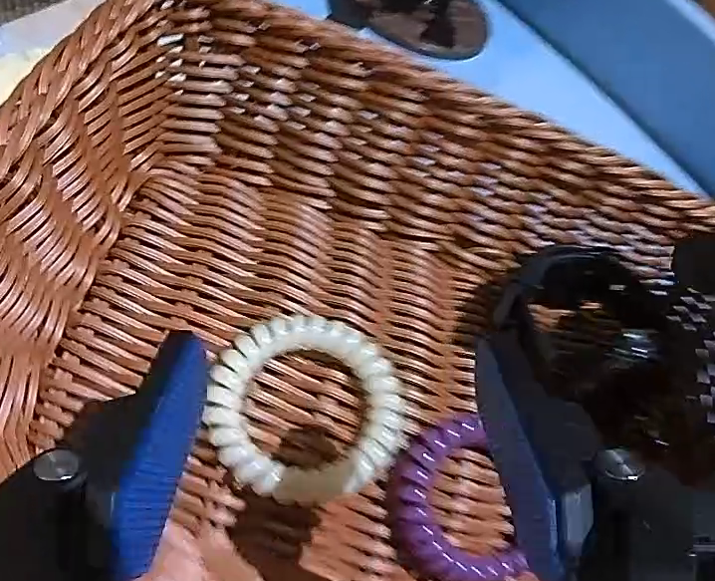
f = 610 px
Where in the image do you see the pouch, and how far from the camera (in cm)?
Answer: Pouch not visible
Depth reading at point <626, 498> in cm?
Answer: 7.3 centimetres
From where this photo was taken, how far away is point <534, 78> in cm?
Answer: 34.1 centimetres
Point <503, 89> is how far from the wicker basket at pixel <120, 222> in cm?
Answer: 22.7 centimetres
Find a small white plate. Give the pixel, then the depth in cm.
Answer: No small white plate in this image
